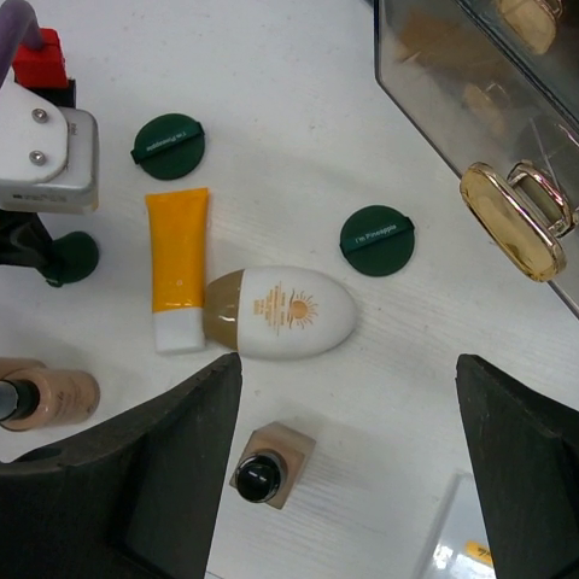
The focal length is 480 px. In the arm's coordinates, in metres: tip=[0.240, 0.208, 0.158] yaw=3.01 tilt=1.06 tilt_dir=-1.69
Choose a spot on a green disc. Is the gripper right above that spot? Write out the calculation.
Green disc: pixel (376, 235)
Spot straight below the gripper: (357, 384)
Error right in the image: about 0.015 m
Error up in the image: about 0.100 m
Image right, in the arm's axes = (cos(yaw), sin(yaw)) = (cos(3.01), sin(3.01)) = (-0.991, 0.131)
Image up, in the arm's axes = (-sin(yaw), cos(yaw)) = (-0.131, -0.991)
Move = error right * image right + error up * image up = 0.015 * (-0.991, 0.131) + 0.100 * (-0.131, -0.991) = (-0.028, -0.097) m
New position = tip + move = (0.240, 0.208) + (-0.028, -0.097) = (0.212, 0.111) m
Distance to move = sqrt((-0.028)^2 + (-0.097)^2) = 0.101 m
Lined up (within 0.02 m)? 0.101 >= 0.02, so no
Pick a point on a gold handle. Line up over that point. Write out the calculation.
Gold handle: pixel (524, 211)
Spot straight below the gripper: (357, 384)
Error right in the image: about 0.049 m
Error up in the image: about 0.037 m
Image right, in the arm's axes = (cos(yaw), sin(yaw)) = (cos(3.01), sin(3.01)) = (-0.991, 0.131)
Image up, in the arm's axes = (-sin(yaw), cos(yaw)) = (-0.131, -0.991)
Move = error right * image right + error up * image up = 0.049 * (-0.991, 0.131) + 0.037 * (-0.131, -0.991) = (-0.053, -0.030) m
New position = tip + move = (0.240, 0.208) + (-0.053, -0.030) = (0.187, 0.178) m
Distance to move = sqrt((-0.053)^2 + (-0.030)^2) = 0.061 m
Lined up before the move (within 0.02 m)? 0.061 >= 0.02, so no
